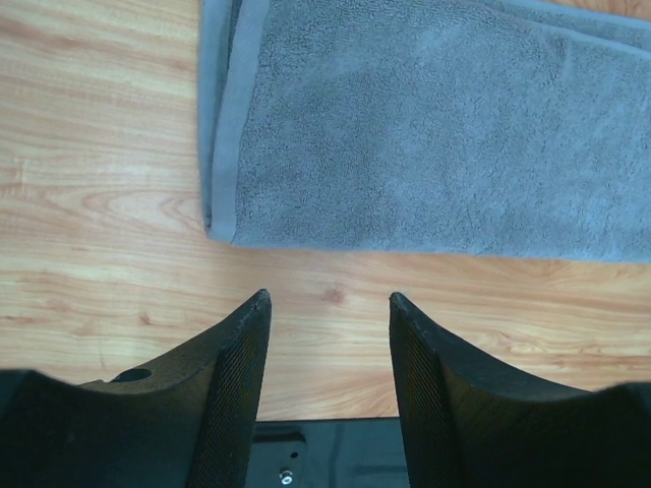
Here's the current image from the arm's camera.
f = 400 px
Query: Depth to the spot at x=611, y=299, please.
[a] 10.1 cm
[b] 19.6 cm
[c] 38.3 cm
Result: c
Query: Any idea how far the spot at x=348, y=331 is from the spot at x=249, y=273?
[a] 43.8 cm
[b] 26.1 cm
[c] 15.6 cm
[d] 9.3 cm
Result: d
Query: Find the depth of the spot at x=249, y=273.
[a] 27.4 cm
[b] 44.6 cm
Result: a
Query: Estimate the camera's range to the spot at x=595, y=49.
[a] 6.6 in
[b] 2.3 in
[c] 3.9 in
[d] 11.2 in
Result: d
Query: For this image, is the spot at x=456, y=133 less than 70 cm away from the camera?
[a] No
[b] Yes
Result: b
